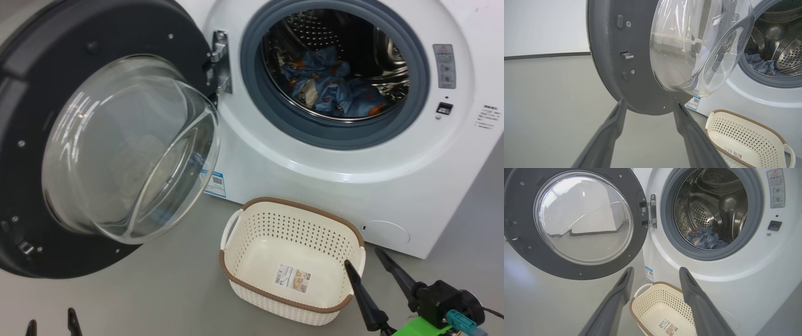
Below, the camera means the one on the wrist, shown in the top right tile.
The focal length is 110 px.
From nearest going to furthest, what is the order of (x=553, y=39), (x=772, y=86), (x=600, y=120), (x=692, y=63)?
(x=692, y=63) < (x=772, y=86) < (x=600, y=120) < (x=553, y=39)

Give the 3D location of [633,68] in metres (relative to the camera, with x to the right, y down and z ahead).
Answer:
(-0.031, -0.021, 0.187)

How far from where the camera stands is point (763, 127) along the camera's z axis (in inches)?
17.35

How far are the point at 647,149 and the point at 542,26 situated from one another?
1425 millimetres

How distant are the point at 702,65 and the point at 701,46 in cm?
3.4

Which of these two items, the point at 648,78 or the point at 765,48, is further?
the point at 765,48

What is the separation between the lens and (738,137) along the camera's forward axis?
1.685 ft

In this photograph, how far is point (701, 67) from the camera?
0.694 feet

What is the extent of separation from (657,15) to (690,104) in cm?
57.7

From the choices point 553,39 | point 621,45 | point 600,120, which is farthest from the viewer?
point 553,39

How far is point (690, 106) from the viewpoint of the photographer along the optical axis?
664mm

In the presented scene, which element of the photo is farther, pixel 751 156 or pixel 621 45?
pixel 751 156

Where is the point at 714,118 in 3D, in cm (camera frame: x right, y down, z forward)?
(29.6, 17.5, 52.8)

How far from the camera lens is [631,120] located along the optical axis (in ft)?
2.01

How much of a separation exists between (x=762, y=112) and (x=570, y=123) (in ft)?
2.91

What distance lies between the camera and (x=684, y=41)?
18.9cm

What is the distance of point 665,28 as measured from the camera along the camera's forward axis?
18.4 centimetres

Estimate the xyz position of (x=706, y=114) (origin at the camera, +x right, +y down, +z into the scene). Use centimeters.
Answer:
(30.0, 18.1, 62.3)

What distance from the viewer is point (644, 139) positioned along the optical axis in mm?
524

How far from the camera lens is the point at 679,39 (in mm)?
188

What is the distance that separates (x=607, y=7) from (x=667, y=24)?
3.62 inches

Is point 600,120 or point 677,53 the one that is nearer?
point 677,53

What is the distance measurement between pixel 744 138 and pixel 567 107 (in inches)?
36.80
